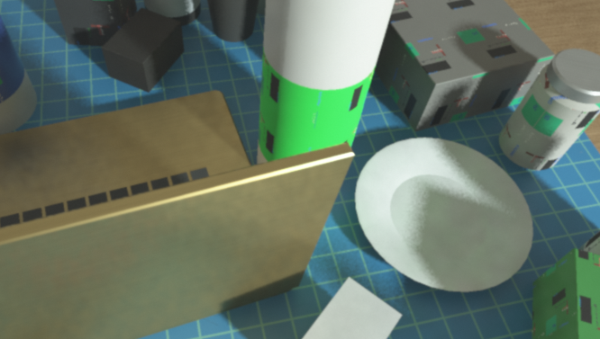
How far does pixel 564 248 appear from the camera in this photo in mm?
503

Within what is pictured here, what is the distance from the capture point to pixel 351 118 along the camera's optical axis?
0.422 m

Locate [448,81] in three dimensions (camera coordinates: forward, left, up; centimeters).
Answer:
(51.4, -14.4, 8.6)

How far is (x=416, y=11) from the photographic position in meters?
0.572

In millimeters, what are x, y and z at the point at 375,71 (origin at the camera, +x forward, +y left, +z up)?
(616, -88, 115)

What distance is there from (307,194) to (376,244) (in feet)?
0.658

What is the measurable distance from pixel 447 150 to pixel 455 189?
42 millimetres

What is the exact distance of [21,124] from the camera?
52.1cm

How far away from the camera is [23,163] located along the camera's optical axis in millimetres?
483

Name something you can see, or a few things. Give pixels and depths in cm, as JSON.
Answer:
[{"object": "plate", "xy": [444, 214], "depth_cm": 50.7}, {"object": "jar", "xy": [558, 108], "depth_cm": 47.9}, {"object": "box", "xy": [457, 53], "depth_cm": 53.8}]

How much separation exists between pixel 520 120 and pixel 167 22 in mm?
382

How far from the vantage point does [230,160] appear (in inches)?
20.02

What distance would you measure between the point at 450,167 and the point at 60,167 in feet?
1.255

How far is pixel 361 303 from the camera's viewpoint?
0.381m

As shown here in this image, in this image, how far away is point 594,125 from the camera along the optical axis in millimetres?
1759
